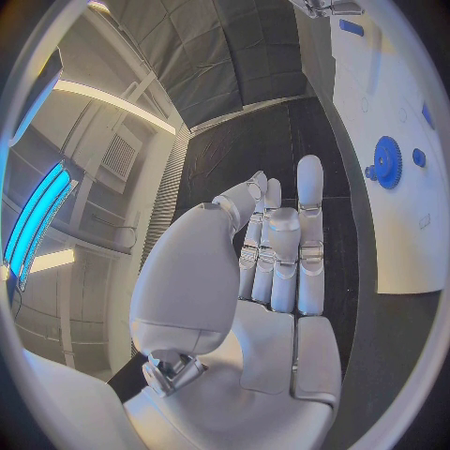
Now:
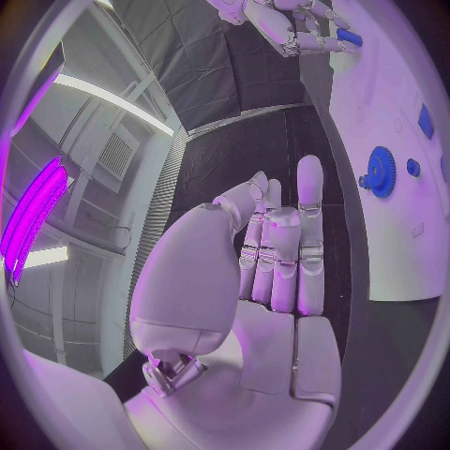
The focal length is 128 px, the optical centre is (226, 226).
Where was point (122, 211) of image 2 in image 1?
[127, 211]
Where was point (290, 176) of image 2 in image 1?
[294, 170]
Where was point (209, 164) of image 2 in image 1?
[212, 160]
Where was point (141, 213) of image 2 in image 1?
[145, 212]
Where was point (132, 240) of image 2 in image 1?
[138, 239]
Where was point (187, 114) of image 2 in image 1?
[189, 111]
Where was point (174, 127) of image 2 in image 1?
[176, 125]
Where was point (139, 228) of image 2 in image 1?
[144, 227]
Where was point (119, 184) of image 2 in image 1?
[123, 184]
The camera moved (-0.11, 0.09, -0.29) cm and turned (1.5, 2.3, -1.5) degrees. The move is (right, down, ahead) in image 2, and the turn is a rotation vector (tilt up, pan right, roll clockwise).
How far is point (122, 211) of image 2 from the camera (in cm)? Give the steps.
Same point in image 1: (127, 211)
Lens distortion: too large to triangulate
Depth by eye: about 153.5 cm
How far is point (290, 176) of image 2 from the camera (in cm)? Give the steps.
Same point in image 1: (294, 170)
Lens distortion: too large to triangulate
Depth by eye: about 68.7 cm
